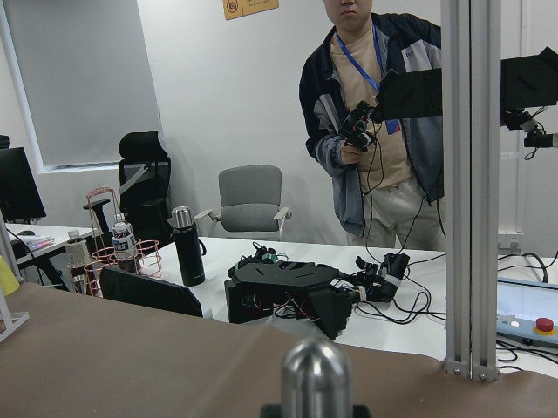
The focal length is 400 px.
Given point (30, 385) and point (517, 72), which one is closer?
point (30, 385)

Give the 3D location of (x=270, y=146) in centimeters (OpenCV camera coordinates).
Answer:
(-6.6, -42.8, 282.7)

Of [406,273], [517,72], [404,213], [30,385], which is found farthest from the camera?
[404,213]

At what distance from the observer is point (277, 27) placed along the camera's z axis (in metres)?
2.549

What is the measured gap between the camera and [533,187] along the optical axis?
222.2 cm

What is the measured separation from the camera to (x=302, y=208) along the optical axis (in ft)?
9.398

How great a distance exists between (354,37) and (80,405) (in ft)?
4.234

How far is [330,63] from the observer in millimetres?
1438

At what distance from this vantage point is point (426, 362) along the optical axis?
611 millimetres

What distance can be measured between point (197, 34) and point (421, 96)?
219.3 centimetres

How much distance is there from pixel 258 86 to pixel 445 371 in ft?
7.939

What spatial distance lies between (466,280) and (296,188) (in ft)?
7.610

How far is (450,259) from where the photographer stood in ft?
1.748

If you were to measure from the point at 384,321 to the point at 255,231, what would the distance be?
177.5cm

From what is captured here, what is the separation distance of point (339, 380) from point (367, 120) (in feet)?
4.407

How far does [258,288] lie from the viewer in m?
0.923

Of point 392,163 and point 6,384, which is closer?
point 6,384

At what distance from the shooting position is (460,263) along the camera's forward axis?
1.731ft

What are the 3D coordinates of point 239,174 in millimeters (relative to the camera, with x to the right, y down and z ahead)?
(-268, -218, 2651)

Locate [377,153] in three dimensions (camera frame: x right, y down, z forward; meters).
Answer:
(0.360, -0.201, 1.498)

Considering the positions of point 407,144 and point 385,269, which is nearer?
point 385,269

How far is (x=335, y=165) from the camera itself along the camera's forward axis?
152.2cm

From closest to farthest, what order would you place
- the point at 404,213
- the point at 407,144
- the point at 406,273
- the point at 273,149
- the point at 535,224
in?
the point at 406,273
the point at 407,144
the point at 404,213
the point at 535,224
the point at 273,149
